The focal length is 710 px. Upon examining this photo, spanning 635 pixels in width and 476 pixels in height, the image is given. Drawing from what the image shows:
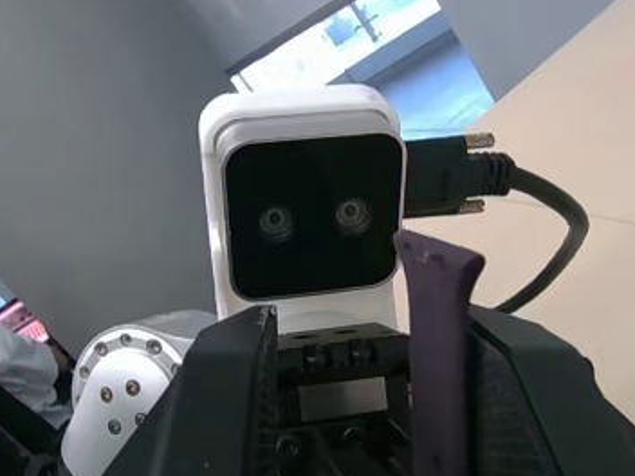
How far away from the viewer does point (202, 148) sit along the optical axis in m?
0.16

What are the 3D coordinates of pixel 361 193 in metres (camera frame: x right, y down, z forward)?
(0.010, -0.010, 0.163)

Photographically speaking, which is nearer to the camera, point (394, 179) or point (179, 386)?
point (179, 386)

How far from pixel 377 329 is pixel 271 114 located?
0.06m

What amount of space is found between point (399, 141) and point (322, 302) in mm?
42

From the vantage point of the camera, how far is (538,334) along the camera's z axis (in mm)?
78

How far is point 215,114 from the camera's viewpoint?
0.16 meters

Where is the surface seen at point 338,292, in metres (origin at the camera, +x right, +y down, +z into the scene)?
(0.005, 0.013, 0.172)

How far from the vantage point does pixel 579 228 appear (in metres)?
0.23

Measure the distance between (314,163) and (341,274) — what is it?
0.094ft

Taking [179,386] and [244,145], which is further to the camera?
[244,145]

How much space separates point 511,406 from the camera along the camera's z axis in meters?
0.07

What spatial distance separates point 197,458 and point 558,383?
0.04 metres

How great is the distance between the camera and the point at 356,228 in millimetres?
166

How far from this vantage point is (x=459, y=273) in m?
0.08

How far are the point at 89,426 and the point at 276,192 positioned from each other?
0.490 feet

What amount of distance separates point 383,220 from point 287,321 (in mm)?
34

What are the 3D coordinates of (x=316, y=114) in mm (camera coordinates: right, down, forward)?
(0, -27, 155)

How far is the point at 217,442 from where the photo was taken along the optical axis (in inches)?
2.55

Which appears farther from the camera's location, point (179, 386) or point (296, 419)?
point (296, 419)

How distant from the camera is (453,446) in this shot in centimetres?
8.3
